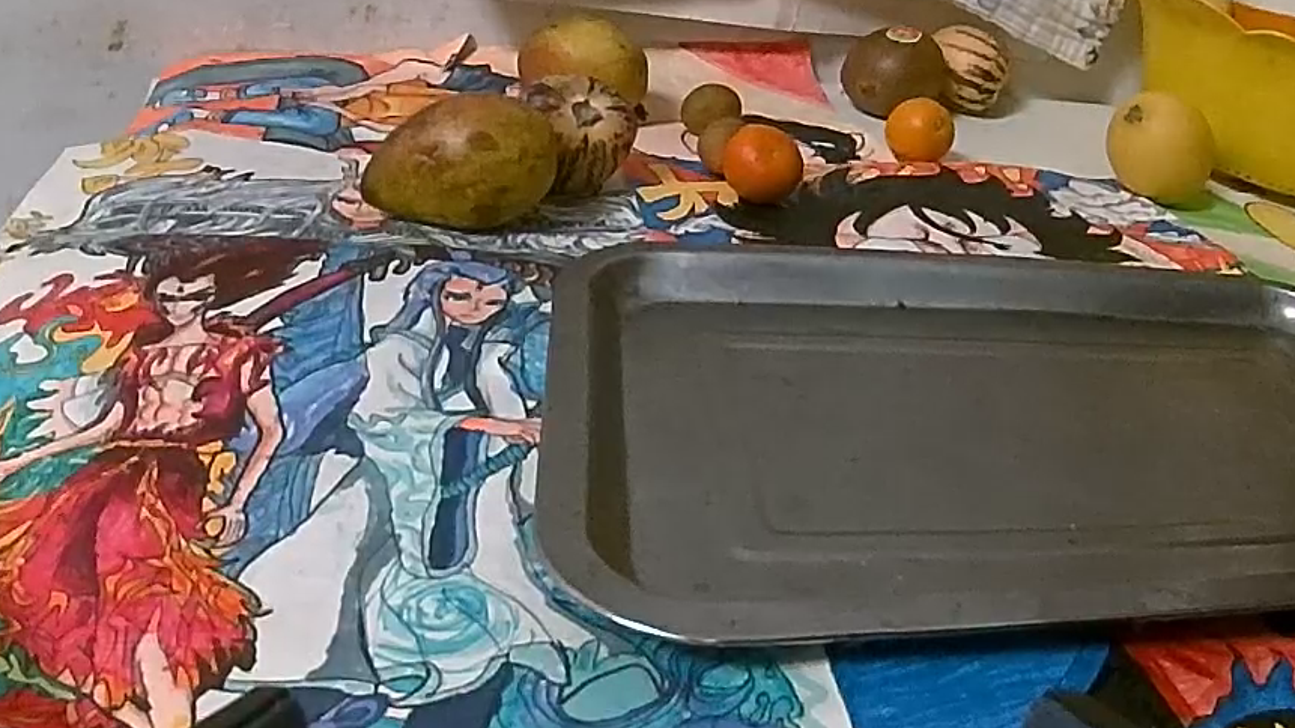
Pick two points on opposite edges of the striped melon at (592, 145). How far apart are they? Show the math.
Real size ≈ 5.0 cm
Edge pixels: (570, 74), (605, 188)
Size in pixels = √((605 - 570)² + (188 - 74)²) = 119 px
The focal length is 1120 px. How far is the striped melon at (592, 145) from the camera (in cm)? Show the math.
Depth = focal length · real size / size in pixels = 1120 · 5.0 / 119 = 47.1 cm
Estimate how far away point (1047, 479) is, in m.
0.299
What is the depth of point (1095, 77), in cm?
66.6
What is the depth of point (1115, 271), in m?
0.396
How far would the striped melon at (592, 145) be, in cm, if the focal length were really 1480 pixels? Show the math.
Depth = focal length · real size / size in pixels = 1480 · 5.0 / 119 = 62.2 cm
